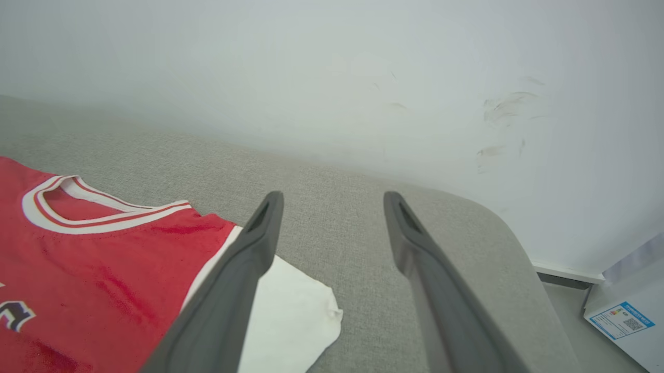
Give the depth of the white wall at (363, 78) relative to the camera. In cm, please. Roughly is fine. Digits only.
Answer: 45
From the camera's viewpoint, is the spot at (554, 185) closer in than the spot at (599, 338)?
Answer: Yes
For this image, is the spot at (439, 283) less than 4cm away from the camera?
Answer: No
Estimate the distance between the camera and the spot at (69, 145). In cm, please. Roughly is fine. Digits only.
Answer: 33
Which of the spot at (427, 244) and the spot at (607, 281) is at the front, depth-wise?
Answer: spot at (427, 244)
